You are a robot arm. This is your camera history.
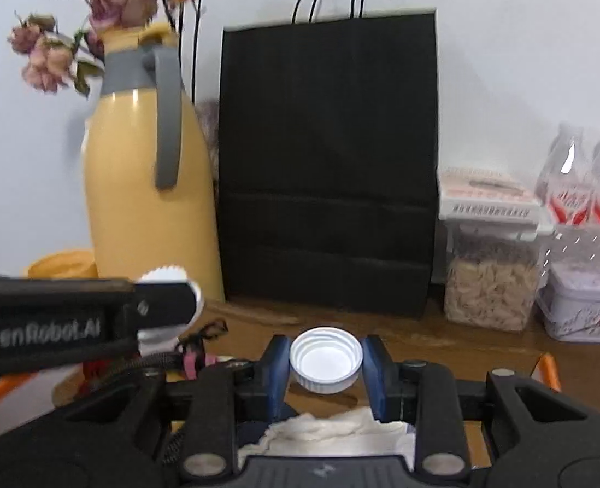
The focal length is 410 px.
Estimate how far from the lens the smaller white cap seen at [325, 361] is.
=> 14.2cm
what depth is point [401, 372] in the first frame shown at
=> 10.3cm
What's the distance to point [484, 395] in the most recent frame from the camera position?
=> 8.4cm
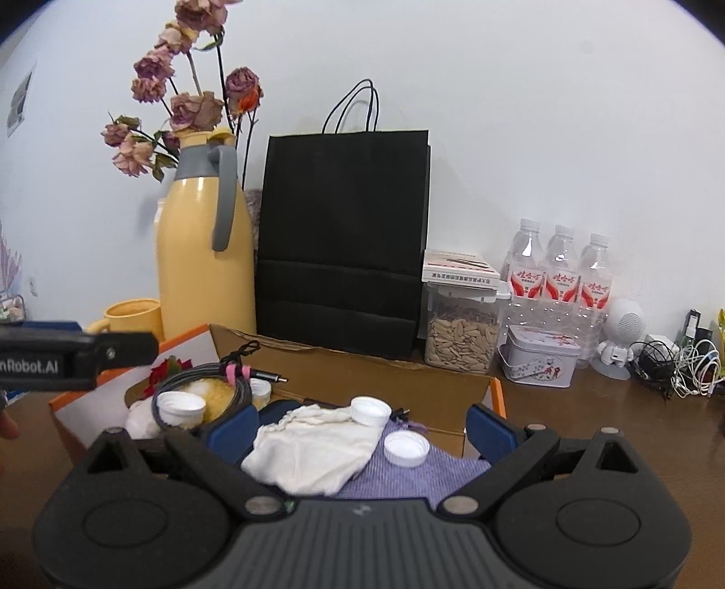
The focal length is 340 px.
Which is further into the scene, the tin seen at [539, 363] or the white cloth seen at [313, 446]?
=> The tin
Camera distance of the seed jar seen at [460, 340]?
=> 44.8cm
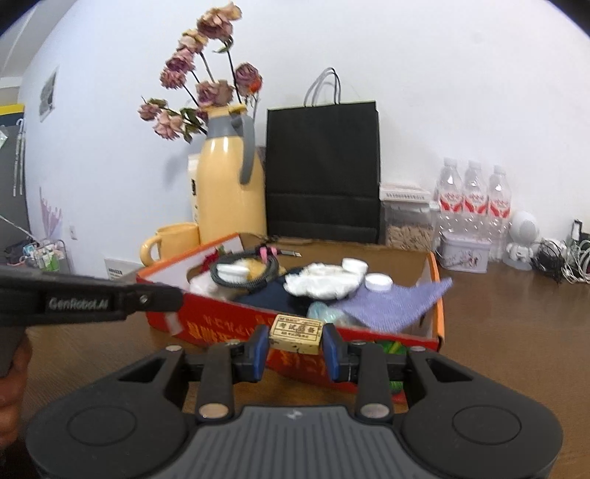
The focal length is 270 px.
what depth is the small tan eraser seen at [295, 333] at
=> 14.7cm
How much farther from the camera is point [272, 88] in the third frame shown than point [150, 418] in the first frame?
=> 55.0cm
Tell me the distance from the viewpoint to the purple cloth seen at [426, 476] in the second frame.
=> 19.2cm
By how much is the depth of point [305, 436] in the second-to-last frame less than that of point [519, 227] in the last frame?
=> 26.2cm
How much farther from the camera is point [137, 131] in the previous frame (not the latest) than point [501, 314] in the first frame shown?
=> 6.6cm
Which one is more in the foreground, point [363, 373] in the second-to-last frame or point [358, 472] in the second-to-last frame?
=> Point [358, 472] in the second-to-last frame
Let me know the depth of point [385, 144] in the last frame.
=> 58.4cm
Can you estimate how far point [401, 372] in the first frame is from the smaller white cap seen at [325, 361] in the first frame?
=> 4.3cm
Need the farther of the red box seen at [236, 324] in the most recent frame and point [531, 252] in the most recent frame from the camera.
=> Point [531, 252] in the most recent frame
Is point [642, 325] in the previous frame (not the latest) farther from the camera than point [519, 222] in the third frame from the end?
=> Yes
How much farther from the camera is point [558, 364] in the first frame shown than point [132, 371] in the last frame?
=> 25.5cm
